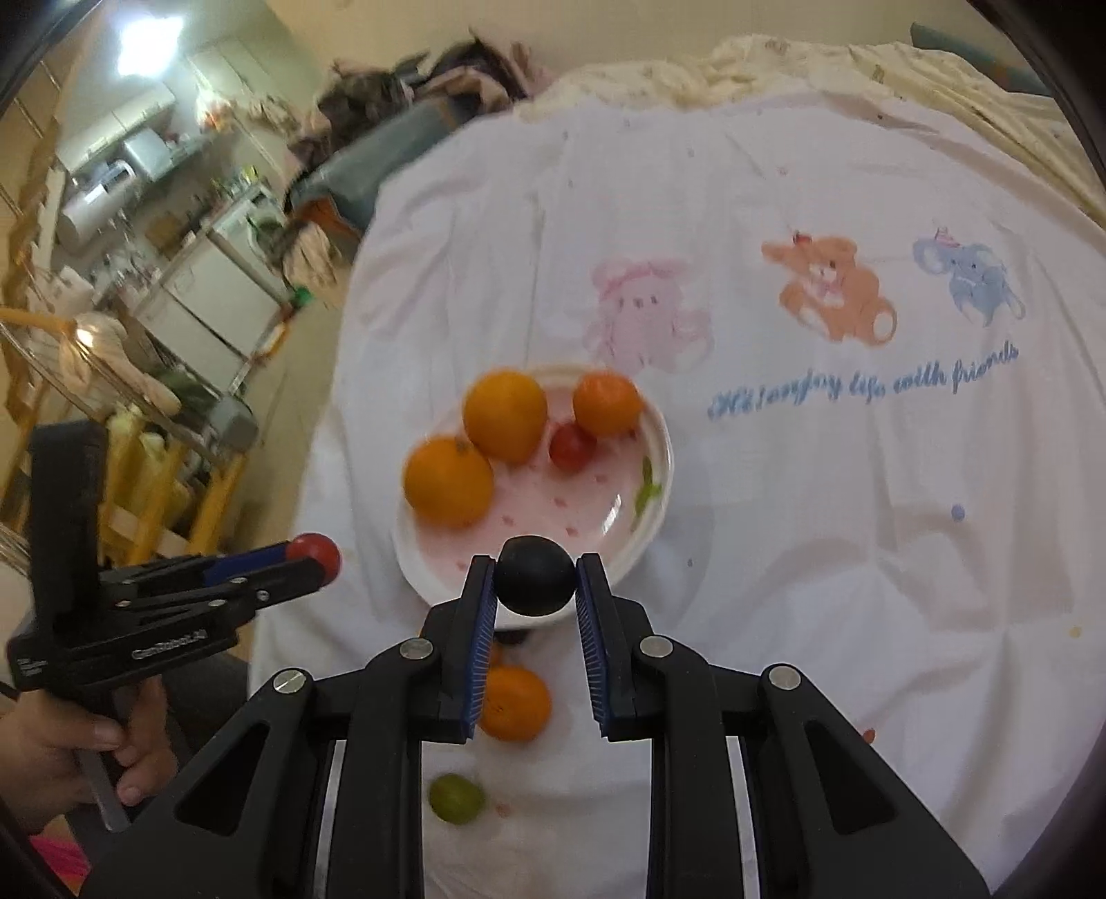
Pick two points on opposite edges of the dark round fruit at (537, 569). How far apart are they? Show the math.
Actual span ~ 2.3 cm
Edge pixels: (522, 614), (548, 540)
Span in pixels = sqrt((548 - 522)**2 + (614 - 540)**2) = 78 px
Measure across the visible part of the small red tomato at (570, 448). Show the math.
Actual span ~ 3.1 cm
Edge pixels: (551, 434), (589, 463)
Span in pixels = sqrt((589 - 551)**2 + (463 - 434)**2) = 48 px
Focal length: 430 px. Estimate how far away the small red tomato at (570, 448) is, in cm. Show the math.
Depth = focal length * actual span / span in pixels = 430 * 3.1 / 48 = 27.8 cm
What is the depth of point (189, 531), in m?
1.37
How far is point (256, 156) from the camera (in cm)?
185.4
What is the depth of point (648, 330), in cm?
31.8
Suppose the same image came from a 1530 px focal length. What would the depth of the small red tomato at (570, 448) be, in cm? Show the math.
Depth = focal length * actual span / span in pixels = 1530 * 3.1 / 48 = 98.8 cm
